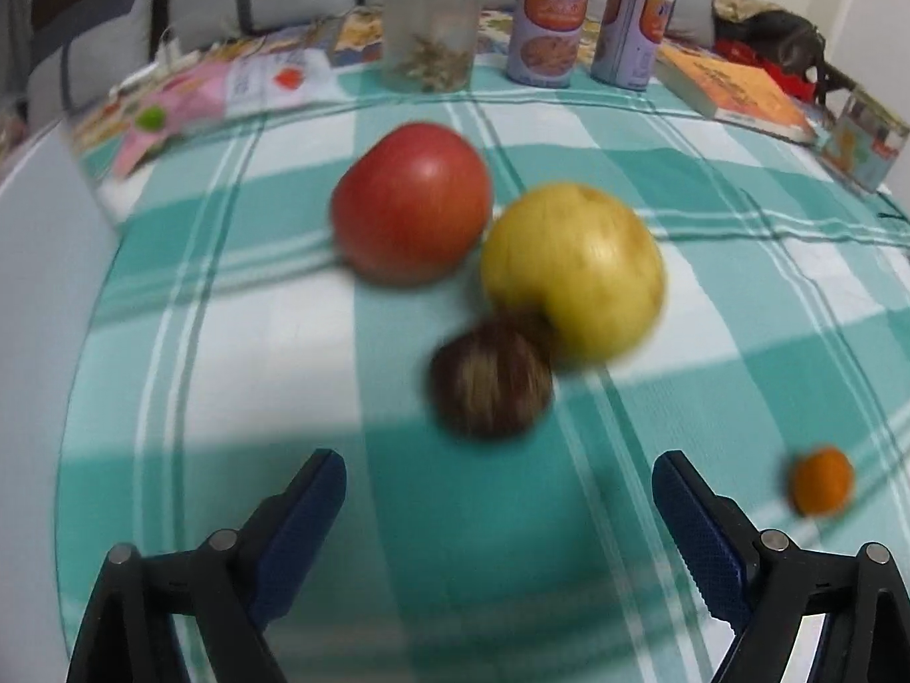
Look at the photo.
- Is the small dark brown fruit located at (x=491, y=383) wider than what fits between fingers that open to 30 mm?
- Yes
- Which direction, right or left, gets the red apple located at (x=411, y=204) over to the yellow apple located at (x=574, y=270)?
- Right
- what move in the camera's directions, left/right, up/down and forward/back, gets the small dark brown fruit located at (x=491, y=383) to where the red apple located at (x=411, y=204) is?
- Left by 28 mm, then up by 61 mm, then forward by 8 mm
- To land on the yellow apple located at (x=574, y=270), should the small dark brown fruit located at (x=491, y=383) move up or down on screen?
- Up
